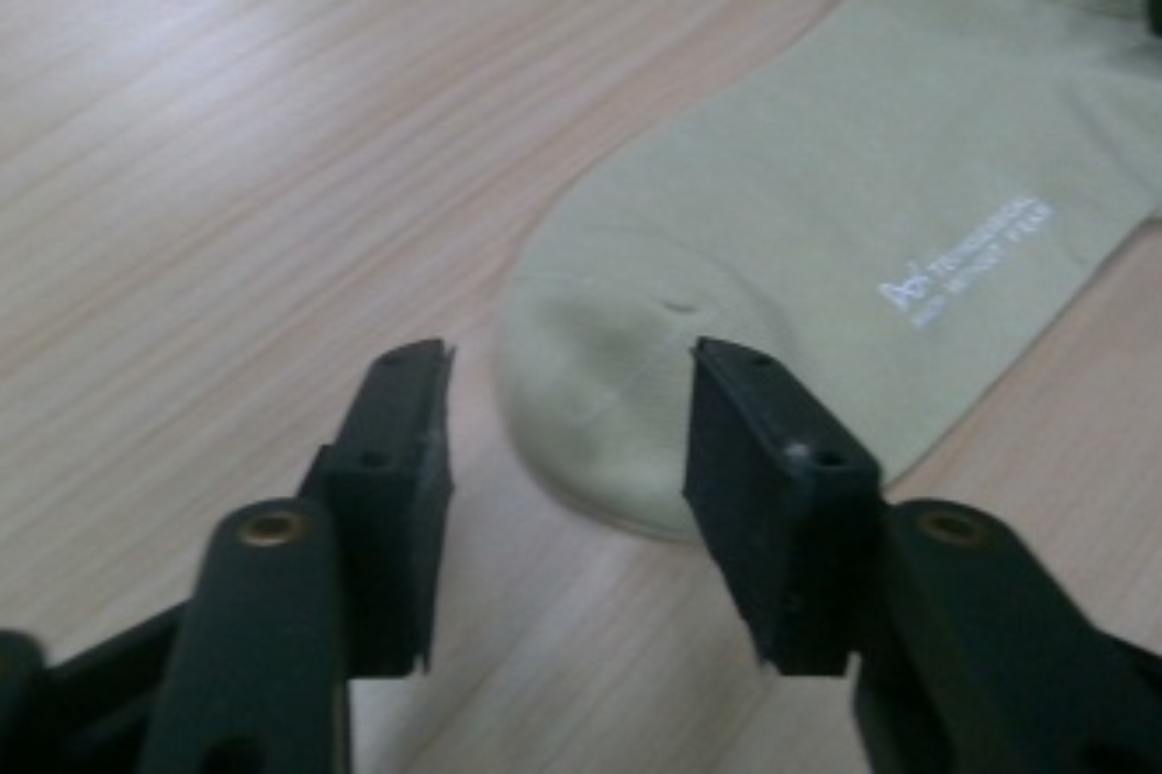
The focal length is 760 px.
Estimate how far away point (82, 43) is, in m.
0.178
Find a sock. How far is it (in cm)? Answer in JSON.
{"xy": [866, 218], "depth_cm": 15.8}
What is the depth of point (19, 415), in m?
0.136
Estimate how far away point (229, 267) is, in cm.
15.1
